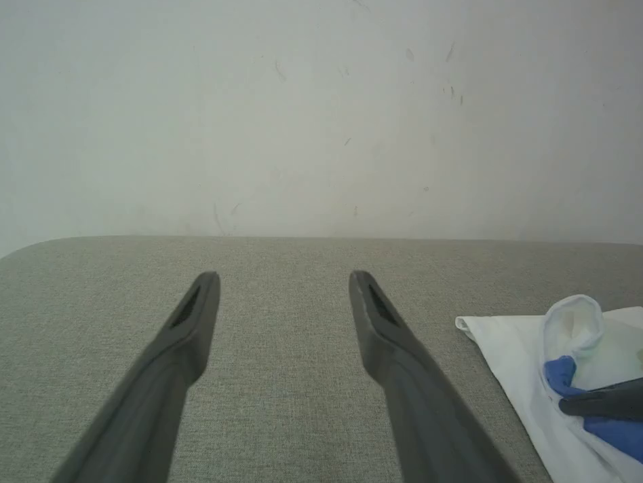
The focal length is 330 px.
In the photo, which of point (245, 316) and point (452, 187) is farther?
point (452, 187)

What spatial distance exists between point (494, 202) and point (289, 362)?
0.549 metres

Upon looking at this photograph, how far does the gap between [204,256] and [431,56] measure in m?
0.449

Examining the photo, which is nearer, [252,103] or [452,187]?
[252,103]

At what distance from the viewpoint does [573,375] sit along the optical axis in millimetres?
242

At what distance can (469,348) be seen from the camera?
29.3 cm

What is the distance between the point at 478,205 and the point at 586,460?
0.505 metres

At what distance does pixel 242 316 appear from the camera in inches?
12.18

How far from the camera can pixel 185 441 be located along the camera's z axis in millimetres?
211

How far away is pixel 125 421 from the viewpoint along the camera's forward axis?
5.6 centimetres

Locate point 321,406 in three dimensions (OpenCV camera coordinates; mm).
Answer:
(-1, 116, 237)

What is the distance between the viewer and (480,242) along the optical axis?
495mm

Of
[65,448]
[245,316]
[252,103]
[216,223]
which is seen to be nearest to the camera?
[65,448]

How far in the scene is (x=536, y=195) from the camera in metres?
0.654

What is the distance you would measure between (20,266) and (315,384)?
0.410 meters

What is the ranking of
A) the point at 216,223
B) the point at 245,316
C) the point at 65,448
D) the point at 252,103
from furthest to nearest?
the point at 216,223 → the point at 252,103 → the point at 245,316 → the point at 65,448

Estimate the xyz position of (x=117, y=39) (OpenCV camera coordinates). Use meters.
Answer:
(-0.304, -0.301, 0.457)

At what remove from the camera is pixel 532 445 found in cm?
22.8

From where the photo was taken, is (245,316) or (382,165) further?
(382,165)

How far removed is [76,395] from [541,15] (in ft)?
2.394

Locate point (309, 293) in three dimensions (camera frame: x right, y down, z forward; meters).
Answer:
(-0.013, 0.054, 0.347)

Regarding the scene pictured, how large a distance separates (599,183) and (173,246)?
2.516 feet

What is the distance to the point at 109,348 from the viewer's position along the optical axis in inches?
10.61
